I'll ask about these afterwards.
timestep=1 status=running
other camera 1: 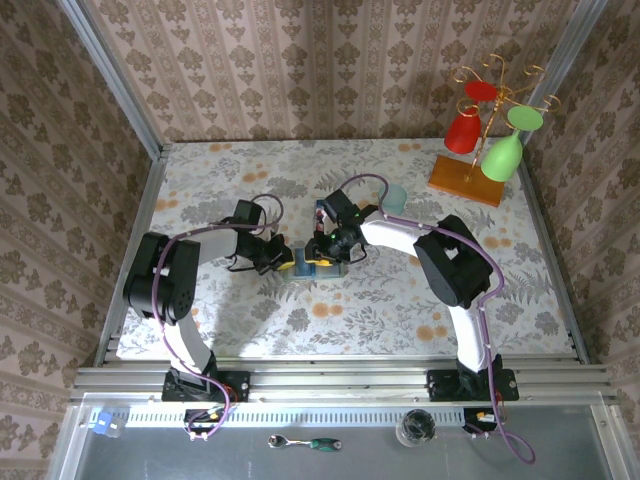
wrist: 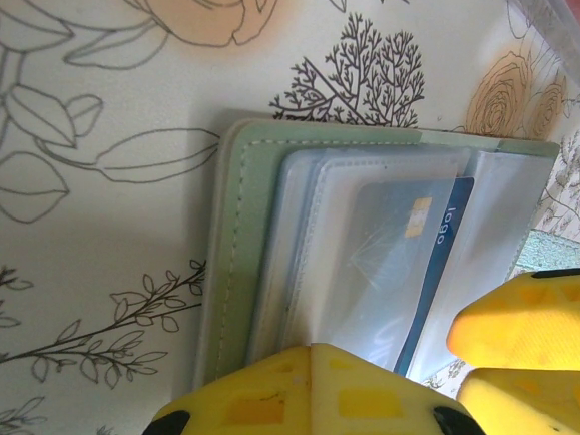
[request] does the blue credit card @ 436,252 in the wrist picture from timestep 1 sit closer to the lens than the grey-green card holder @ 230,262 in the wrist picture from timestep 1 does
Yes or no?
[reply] No.
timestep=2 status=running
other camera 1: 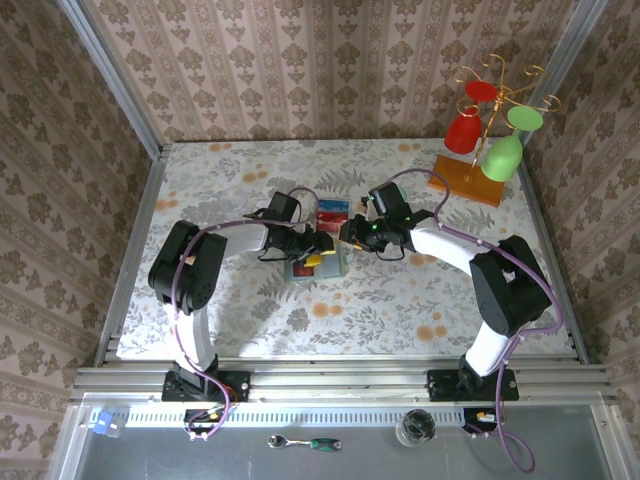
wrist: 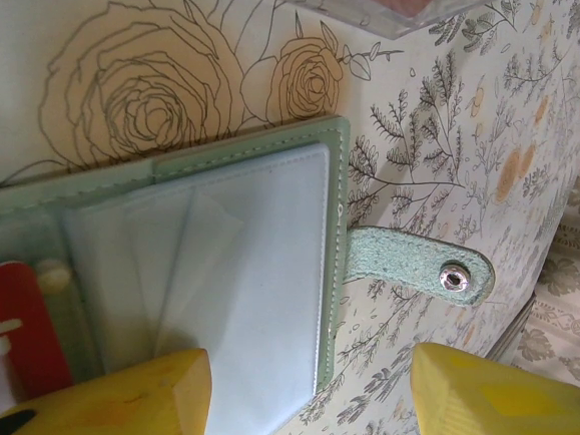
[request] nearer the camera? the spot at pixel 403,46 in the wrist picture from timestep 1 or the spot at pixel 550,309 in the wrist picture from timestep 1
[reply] The spot at pixel 403,46 in the wrist picture from timestep 1.
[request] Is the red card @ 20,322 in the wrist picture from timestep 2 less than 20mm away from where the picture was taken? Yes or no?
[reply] No.
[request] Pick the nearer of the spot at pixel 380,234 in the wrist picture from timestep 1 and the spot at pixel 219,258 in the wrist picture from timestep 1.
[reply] The spot at pixel 219,258 in the wrist picture from timestep 1.
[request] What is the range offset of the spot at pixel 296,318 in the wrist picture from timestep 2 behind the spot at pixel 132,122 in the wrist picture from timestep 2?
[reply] About 46mm.
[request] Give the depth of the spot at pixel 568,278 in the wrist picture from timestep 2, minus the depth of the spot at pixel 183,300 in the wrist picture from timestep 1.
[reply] 521mm.
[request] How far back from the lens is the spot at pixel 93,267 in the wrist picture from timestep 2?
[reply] About 69mm.
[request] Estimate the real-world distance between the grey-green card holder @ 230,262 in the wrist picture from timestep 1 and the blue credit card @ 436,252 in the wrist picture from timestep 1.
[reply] About 80mm.
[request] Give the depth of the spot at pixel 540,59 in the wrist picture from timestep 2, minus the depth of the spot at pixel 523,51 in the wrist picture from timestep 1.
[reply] 111mm.
